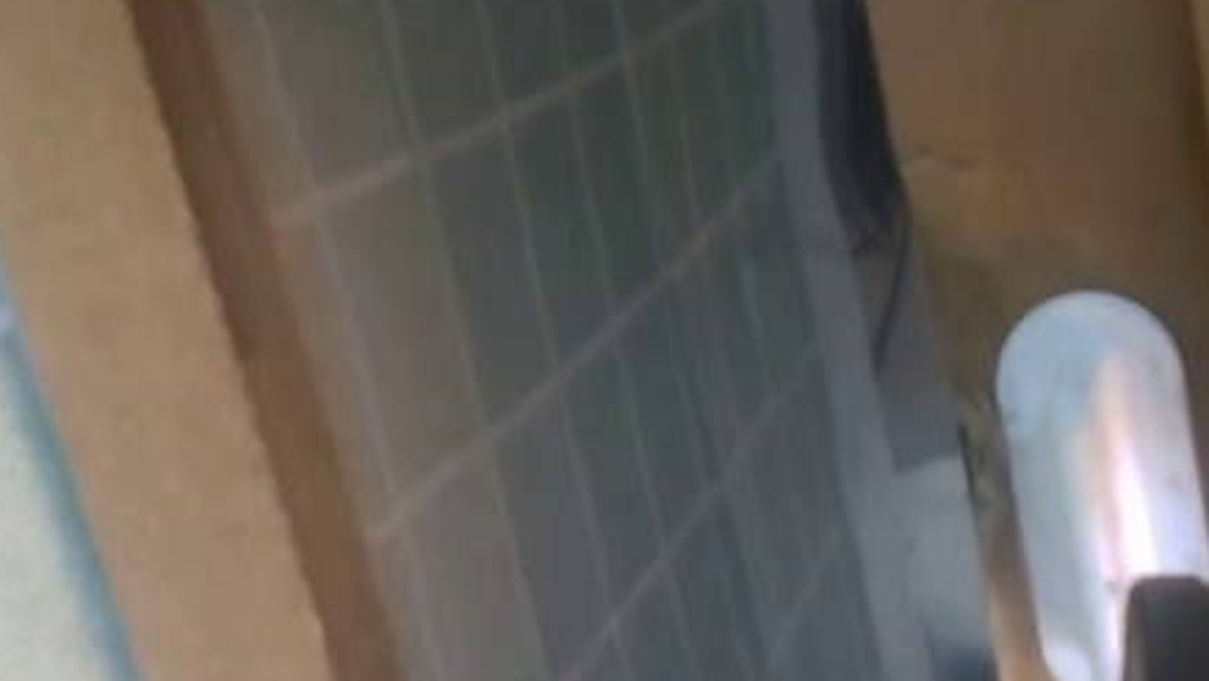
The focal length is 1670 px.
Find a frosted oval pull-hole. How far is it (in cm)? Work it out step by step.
Location: (1091, 447)
Endpoints: (1015, 519), (1201, 489)
Apparent size = √((1201 − 1015)² + (519 − 489)²) = 188 px
True size ≈ 1.6 cm
Distance = focal length × true size / apparent size = 1670 × 1.6 / 188 = 14.2 cm
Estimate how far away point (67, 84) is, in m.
0.17
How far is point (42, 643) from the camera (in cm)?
19.6
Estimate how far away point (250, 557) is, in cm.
18.6
